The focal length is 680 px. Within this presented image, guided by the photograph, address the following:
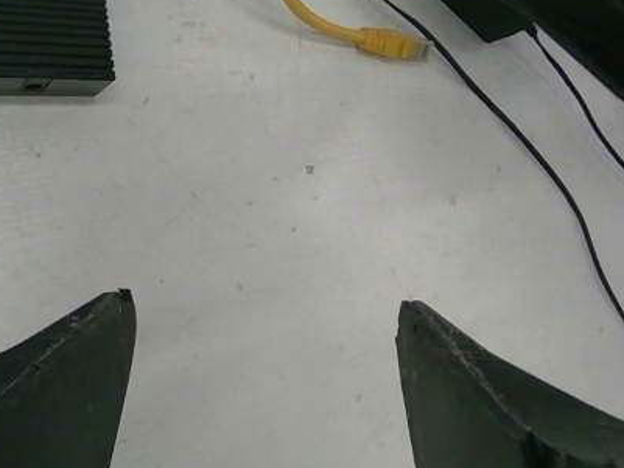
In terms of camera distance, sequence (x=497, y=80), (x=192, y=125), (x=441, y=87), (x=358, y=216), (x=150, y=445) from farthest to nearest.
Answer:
1. (x=497, y=80)
2. (x=441, y=87)
3. (x=358, y=216)
4. (x=192, y=125)
5. (x=150, y=445)

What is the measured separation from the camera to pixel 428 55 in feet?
1.25

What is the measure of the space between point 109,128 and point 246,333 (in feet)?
0.35

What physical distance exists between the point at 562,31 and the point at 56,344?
192 millimetres

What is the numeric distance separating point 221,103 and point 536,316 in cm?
22.8

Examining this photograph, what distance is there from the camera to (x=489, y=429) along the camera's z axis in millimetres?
82

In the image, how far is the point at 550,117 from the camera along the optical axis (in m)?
0.43

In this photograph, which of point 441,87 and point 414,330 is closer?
point 414,330

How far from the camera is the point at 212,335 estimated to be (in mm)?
294

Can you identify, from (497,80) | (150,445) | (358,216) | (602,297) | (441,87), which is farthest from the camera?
(602,297)

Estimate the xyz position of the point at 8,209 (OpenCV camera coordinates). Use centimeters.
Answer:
(-11.7, -1.0, 25.4)

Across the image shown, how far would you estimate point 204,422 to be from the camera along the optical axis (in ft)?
0.95

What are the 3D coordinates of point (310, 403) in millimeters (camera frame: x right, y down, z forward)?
(-1, 80, 317)

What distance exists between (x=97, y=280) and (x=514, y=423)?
0.22 metres

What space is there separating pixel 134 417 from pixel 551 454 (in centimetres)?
23.3

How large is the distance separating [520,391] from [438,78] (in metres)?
0.31

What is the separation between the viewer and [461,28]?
0.40m

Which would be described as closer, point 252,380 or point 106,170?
point 106,170

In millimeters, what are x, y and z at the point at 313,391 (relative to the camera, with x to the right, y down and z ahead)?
(0, 74, 319)

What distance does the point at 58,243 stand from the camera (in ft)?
0.86

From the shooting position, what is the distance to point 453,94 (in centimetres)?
38.8

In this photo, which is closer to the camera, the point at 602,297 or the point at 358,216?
the point at 358,216

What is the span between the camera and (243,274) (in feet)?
1.00
